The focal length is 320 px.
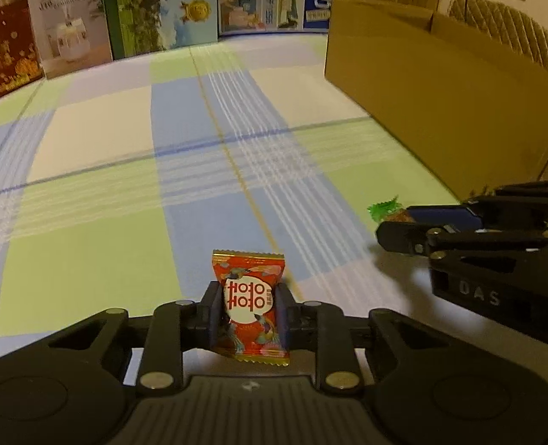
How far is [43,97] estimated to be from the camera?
0.381m

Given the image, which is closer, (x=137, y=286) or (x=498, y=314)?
(x=498, y=314)

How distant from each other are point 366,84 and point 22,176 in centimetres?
41.3

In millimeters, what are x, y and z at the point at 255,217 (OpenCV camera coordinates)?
(-15, -4, 246)

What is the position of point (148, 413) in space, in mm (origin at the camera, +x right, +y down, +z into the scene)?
(-23, 37, 49)

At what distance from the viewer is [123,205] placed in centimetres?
24.5

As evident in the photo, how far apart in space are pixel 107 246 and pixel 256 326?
0.142 m

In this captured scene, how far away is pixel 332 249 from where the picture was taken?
0.229 metres

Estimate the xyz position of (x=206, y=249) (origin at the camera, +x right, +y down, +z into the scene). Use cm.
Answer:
(-4.8, 2.0, 22.2)

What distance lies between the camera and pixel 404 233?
0.172 metres

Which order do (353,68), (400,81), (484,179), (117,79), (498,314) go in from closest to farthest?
(498,314), (484,179), (400,81), (353,68), (117,79)

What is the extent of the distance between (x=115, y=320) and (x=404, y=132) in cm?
33.1

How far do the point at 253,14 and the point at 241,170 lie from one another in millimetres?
454

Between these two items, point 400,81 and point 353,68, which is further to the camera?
point 353,68

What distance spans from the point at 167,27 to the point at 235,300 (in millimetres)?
530

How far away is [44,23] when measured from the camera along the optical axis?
35.0 centimetres

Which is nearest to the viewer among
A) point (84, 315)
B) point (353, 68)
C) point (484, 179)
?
point (84, 315)

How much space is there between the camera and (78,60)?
0.432 m

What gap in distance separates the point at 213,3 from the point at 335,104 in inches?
12.61

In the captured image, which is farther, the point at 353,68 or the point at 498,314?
the point at 353,68

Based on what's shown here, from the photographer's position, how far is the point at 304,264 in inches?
8.61

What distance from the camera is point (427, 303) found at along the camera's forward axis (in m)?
0.200

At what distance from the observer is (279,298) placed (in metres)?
0.137
